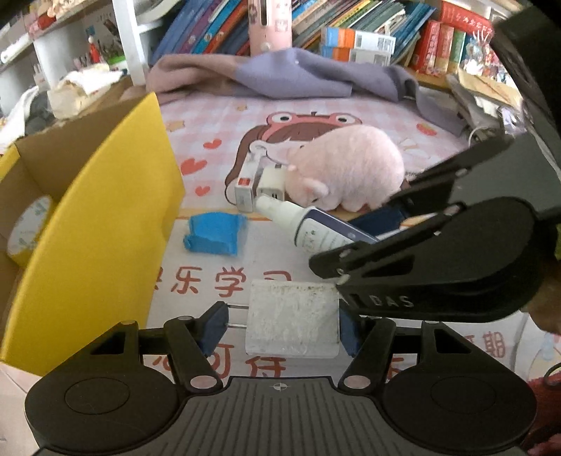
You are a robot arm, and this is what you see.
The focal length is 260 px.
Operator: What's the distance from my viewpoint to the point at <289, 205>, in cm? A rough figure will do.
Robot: 19 centimetres or so.
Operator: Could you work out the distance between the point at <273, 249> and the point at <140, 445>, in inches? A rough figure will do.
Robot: It's about 7 inches.
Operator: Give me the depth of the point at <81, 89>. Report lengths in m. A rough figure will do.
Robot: About 0.31 metres from the camera.
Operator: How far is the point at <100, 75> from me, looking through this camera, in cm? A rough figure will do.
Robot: 32 centimetres or so.
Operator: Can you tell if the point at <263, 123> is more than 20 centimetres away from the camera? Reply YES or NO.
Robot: YES.
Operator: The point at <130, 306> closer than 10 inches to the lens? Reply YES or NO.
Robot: YES.
